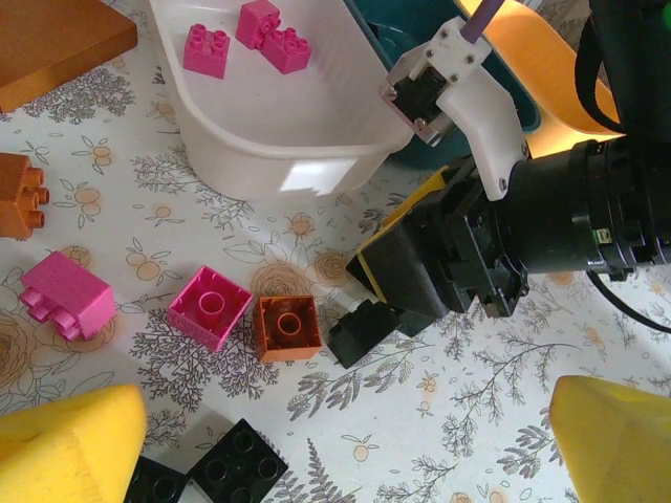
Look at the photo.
Tell the distance of the fingers tips to the orange lego at (22, 191).
approximately 0.202 m

Find the left/right offset of the white tray at (268, 135) relative to the tips of the gripper.
left 0.058 m

How far must I push the gripper forward so the fingertips line up with the white tray at (268, 135)?
approximately 0.259 m

